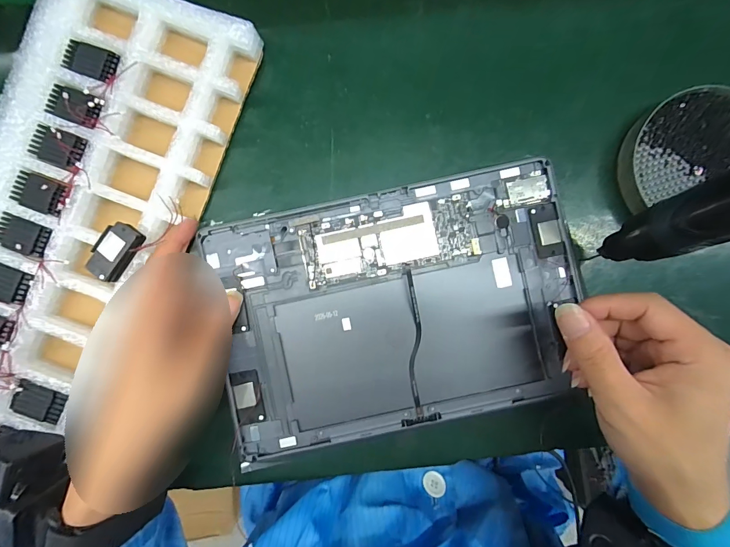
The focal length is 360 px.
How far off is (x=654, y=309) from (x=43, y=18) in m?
0.44

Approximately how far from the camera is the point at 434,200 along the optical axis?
25.6 centimetres

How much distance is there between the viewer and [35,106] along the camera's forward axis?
0.26m

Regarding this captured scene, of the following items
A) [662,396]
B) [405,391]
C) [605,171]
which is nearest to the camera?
[662,396]

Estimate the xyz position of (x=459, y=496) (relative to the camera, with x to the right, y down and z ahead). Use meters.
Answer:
(0.078, 0.185, 0.295)

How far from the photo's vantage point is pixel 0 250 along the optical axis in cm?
25.9

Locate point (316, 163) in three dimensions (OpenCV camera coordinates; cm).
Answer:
(-3.8, -8.7, 28.3)

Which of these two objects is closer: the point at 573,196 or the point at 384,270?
the point at 384,270

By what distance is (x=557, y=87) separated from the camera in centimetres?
28.4

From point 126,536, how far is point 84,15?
35.8cm

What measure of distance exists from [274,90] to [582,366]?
0.29 meters

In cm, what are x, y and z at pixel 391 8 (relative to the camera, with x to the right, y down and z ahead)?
(2.1, -21.0, 28.3)

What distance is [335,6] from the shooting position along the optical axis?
28.4cm

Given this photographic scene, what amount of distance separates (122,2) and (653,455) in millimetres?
439

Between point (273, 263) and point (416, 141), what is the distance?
0.15 m

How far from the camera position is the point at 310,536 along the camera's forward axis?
236 mm

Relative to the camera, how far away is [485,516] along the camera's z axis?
10.98 inches

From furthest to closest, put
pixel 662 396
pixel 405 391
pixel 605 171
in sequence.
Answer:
pixel 605 171 → pixel 405 391 → pixel 662 396

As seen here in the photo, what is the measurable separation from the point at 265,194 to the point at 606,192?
267 millimetres

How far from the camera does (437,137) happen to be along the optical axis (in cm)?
28.2

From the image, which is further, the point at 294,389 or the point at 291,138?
the point at 291,138

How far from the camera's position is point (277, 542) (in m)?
0.23

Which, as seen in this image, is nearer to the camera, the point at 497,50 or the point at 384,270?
the point at 384,270
